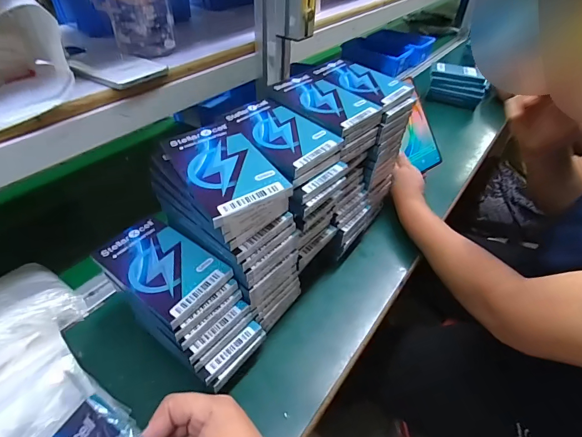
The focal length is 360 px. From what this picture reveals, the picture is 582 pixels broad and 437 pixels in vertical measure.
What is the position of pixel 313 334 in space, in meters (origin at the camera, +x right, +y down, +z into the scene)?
(0.028, 0.143, 0.437)

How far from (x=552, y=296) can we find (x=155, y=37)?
0.550m

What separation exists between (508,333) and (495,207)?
68.9 cm

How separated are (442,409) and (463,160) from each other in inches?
28.58

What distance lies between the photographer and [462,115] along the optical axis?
98.4 cm

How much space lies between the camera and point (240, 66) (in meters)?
0.540

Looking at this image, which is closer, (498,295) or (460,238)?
(498,295)

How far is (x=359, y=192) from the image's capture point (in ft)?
1.669

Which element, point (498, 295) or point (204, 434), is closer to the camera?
point (204, 434)

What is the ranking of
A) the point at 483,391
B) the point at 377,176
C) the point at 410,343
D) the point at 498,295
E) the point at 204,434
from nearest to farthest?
the point at 204,434, the point at 498,295, the point at 377,176, the point at 483,391, the point at 410,343

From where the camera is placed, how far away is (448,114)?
1.011m

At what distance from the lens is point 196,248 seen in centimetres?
37.4

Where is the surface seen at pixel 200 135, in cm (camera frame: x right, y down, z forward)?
(-9.4, -8.6, 36.9)

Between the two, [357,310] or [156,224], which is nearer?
[156,224]

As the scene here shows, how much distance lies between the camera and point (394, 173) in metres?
0.575

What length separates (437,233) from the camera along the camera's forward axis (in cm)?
49.8

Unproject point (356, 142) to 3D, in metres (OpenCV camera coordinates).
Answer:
(0.081, -0.094, 0.439)

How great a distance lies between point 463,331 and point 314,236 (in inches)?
14.58

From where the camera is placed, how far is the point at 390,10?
1.687 m

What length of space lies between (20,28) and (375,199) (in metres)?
0.486

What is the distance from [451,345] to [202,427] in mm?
529

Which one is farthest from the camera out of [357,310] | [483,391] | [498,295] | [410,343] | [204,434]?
[410,343]

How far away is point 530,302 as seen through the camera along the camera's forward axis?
1.228ft
